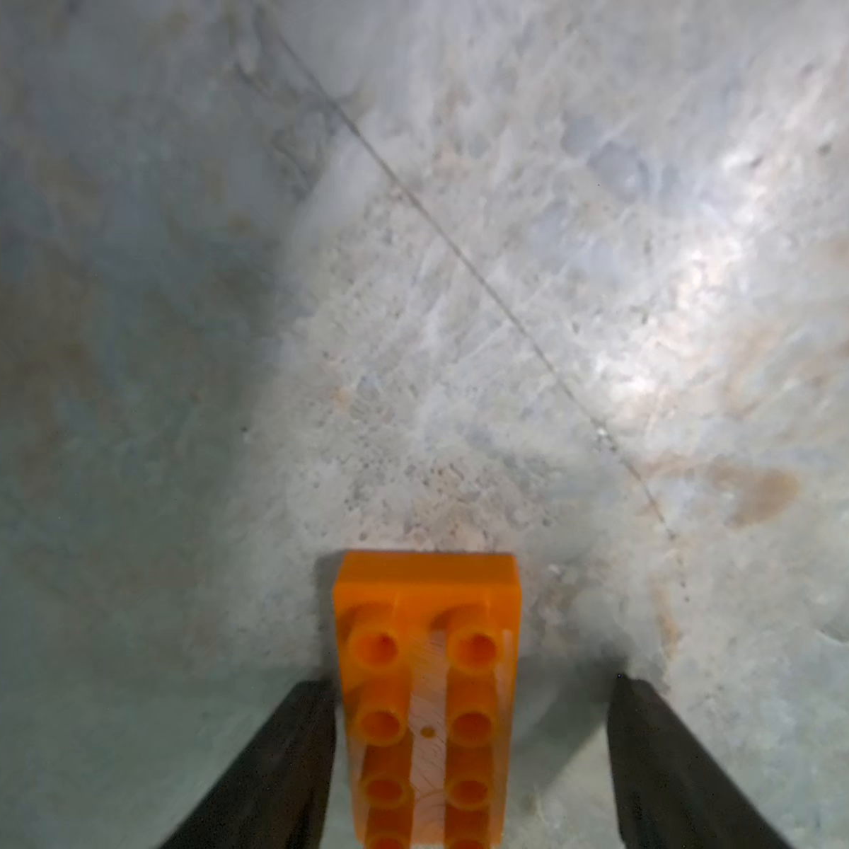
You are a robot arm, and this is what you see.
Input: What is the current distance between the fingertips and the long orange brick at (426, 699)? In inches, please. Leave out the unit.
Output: 0.6
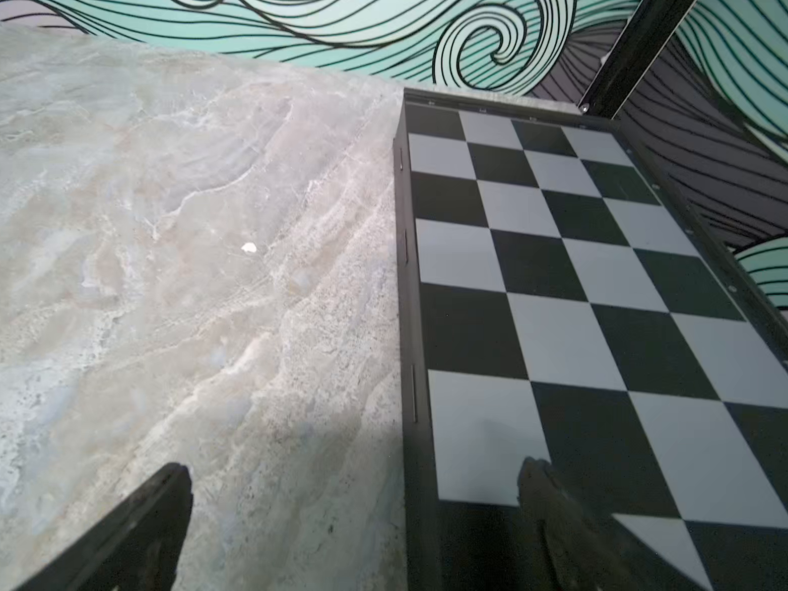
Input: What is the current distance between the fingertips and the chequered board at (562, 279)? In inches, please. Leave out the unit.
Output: 5.1
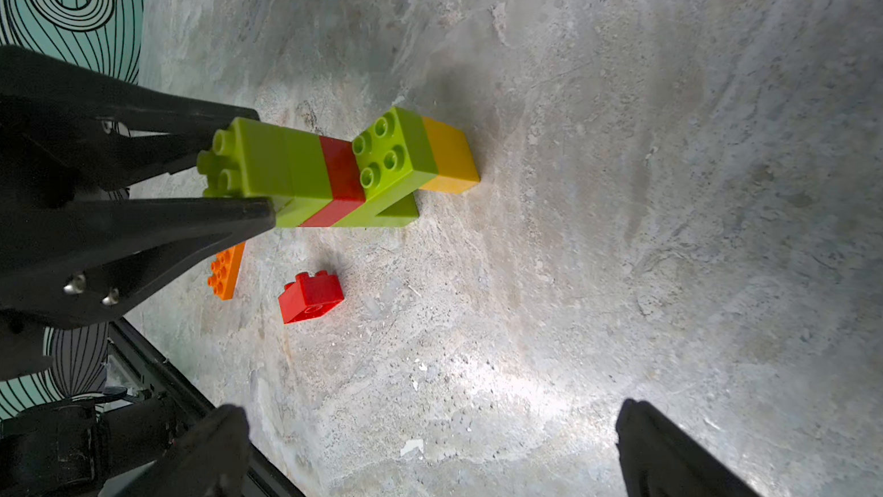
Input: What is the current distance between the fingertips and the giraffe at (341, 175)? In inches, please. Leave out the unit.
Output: 4.7
